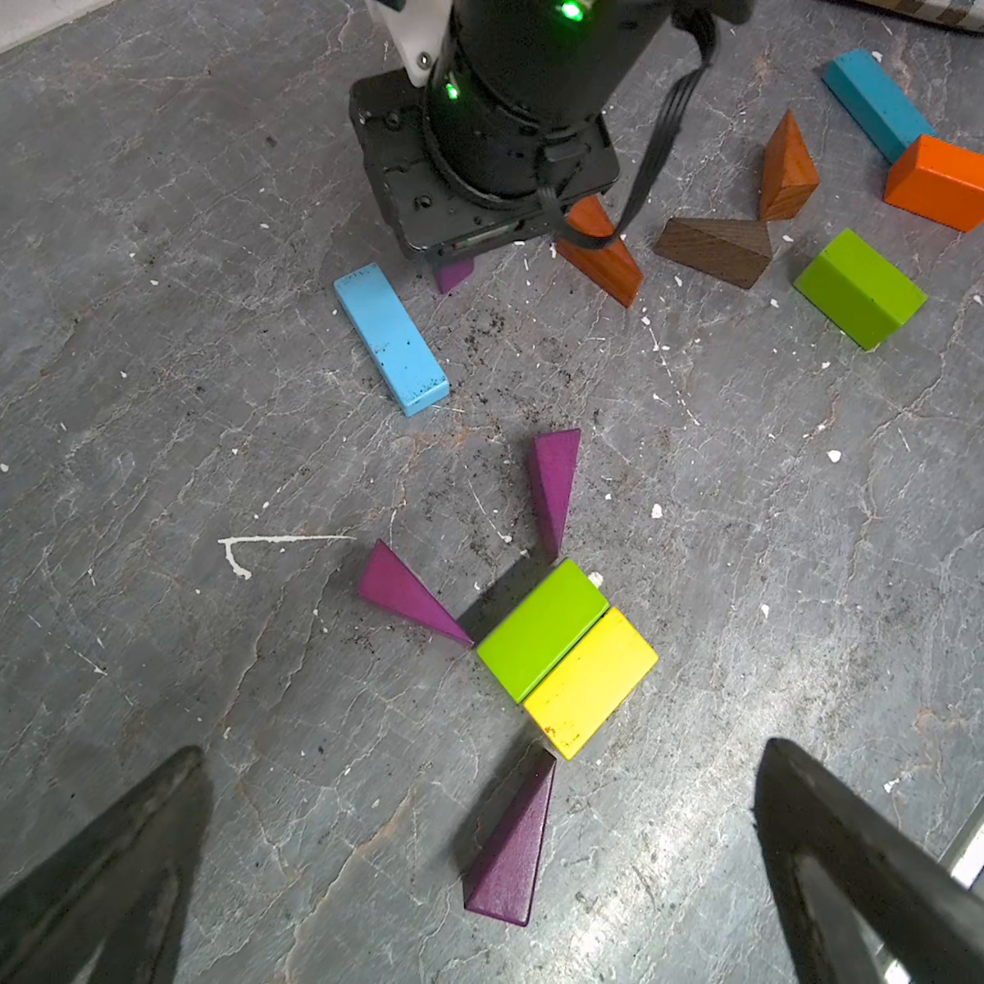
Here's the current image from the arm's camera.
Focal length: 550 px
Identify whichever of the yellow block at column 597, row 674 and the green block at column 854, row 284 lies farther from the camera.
The green block
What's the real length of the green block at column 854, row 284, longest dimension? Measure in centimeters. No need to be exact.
Around 6 cm
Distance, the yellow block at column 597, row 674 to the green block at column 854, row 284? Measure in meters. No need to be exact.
Around 0.26 m
